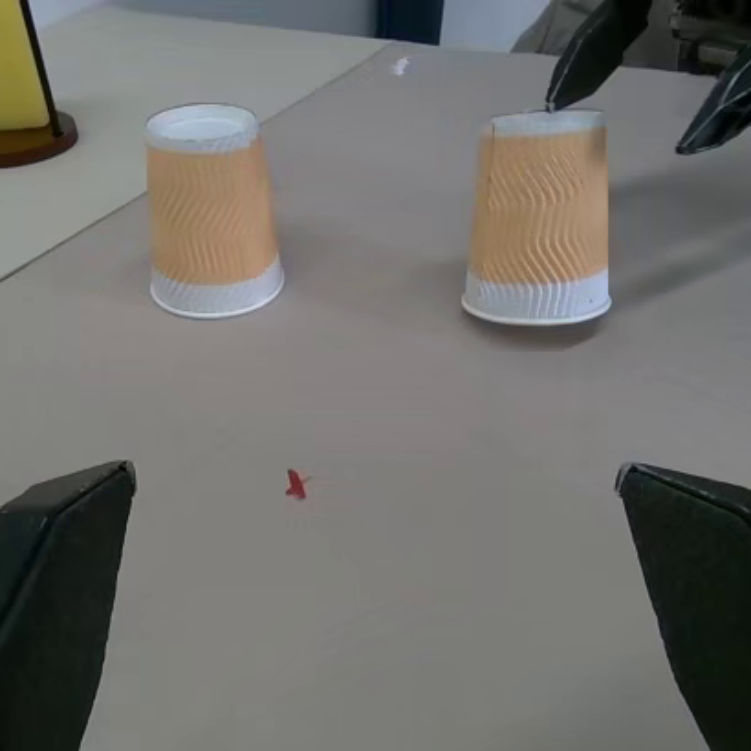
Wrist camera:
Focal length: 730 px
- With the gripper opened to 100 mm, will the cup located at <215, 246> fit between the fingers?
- Yes
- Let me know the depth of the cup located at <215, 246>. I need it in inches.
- The camera is 13.4 in from the cup located at <215, 246>.
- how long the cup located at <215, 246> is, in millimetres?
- Maybe 101 mm.
